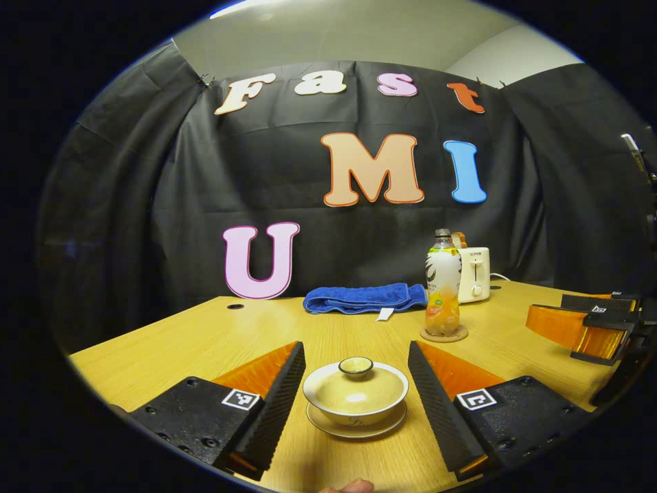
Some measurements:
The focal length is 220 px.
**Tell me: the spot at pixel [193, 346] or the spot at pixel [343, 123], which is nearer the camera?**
the spot at pixel [193, 346]

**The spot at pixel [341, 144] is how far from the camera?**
80.2 cm

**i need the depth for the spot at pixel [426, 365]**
9.9 cm

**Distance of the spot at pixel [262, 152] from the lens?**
87.3 cm

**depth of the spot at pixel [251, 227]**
89.3 cm

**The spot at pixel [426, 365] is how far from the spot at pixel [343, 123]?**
99.4 cm

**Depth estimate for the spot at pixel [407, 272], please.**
83.2 cm

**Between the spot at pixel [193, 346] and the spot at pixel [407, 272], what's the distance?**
78.0 cm

